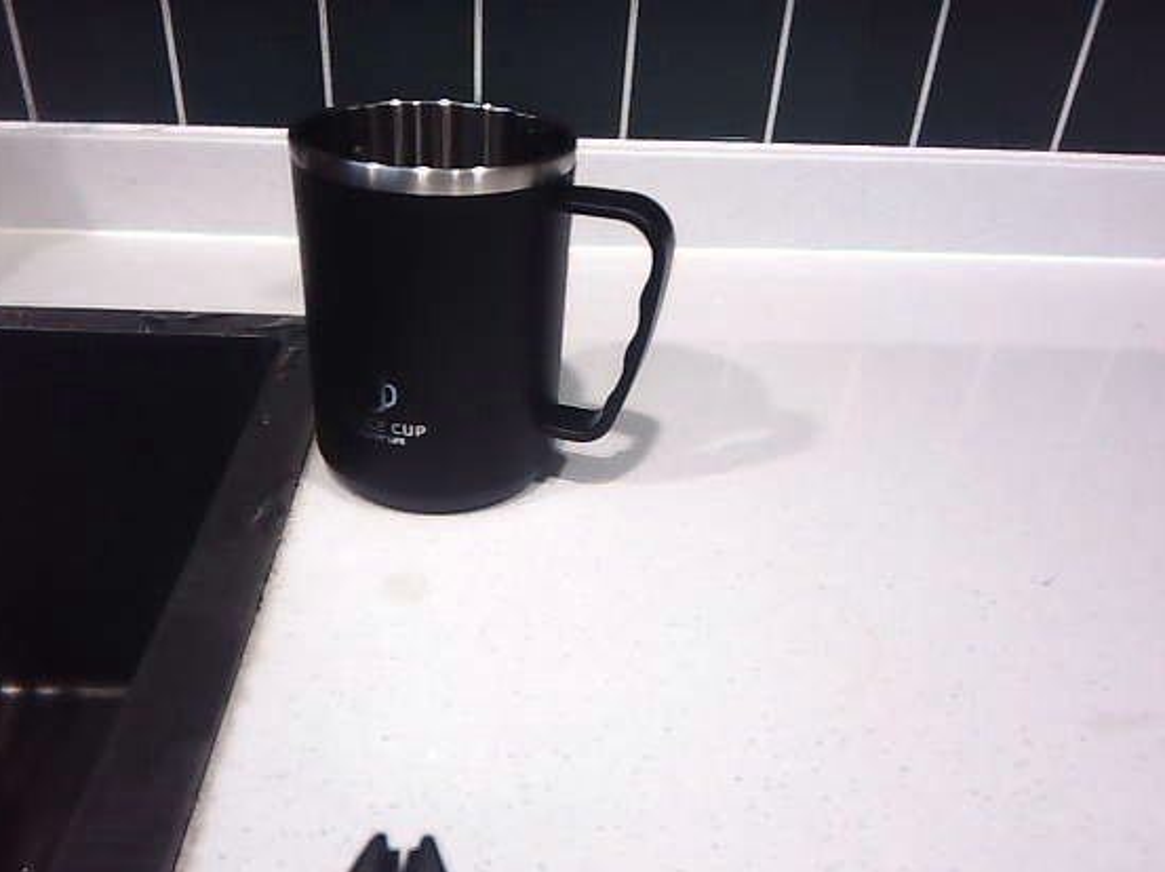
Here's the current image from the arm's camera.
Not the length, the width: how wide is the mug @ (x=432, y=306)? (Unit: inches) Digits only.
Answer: 4.2
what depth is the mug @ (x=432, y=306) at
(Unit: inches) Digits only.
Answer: 10.5
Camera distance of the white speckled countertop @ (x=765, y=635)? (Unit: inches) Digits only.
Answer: 10.5
